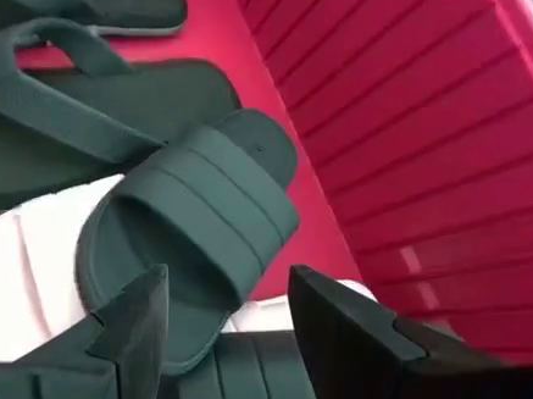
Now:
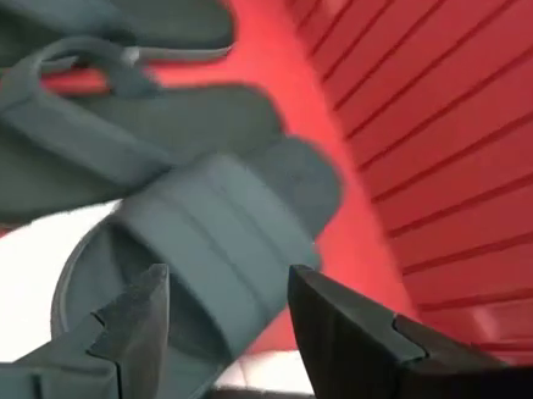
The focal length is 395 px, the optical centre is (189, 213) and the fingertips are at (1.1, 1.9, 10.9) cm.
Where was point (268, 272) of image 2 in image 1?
[260, 230]
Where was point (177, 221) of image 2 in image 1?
[180, 189]
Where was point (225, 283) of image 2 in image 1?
[228, 242]
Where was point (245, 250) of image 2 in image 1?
[240, 213]
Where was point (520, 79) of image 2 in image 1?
[446, 54]
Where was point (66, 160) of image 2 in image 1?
[48, 140]
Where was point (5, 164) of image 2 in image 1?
out of view
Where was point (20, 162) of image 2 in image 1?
out of view
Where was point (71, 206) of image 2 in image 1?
[57, 187]
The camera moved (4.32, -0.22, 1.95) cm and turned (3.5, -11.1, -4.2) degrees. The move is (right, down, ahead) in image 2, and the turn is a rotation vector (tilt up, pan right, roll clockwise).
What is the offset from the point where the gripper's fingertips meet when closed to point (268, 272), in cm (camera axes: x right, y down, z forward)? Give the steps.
Match in image 1: (260, 230)
Lens distortion: small
Corrected for the turn = (260, 230) rotated by (-3.5, 11.1, 4.2) degrees = (341, 264)
Shift in x = 341 - 268 = 73 px
Pixels from centre = 341 - 189 = 152 px
Depth = (focal length * move right - pixels from centre * move ahead) / shift = (395 * 4.32 - 152 * 1.95) / 73 = (1706.4 - 296.4) / 73 = 1410 / 73 = 19.3 cm
Right of the camera = (x - centre x) * depth / focal length = (268 - 189) * 19.3 / 395 = 3.9 cm
Down from the camera = (y - centre y) * depth / focal length = (272 - 213) * 19.3 / 395 = 2.9 cm
From the fingertips = (right, down, depth) - fingertips = (3.9, 2.9, 19.3) - (1.1, 1.9, 10.9) = (2.8, 1.0, 8.4) cm
Between the fingers? no
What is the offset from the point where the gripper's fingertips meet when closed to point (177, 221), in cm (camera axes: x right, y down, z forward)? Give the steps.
Match in image 1: (180, 189)
Lens distortion: small
Corrected for the turn = (180, 189) rotated by (-3.5, 11.1, 4.2) degrees = (258, 215)
Shift in x = 258 - 177 = 81 px
Pixels from centre = 258 - 189 = 69 px
Depth = (focal length * move right - pixels from centre * move ahead) / shift = (395 * 4.32 - 69 * 1.95) / 81 = (1706.4 - 134.55) / 81 = 1571.85 / 81 = 19.4 cm
Right of the camera = (x - centre x) * depth / focal length = (177 - 189) * 19.4 / 395 = -0.6 cm
Down from the camera = (y - centre y) * depth / focal length = (221 - 213) * 19.4 / 395 = 0.4 cm
From the fingertips = (right, down, depth) - fingertips = (-0.6, 0.4, 19.4) - (1.1, 1.9, 10.9) = (-1.7, -1.5, 8.5) cm
Between the fingers? no
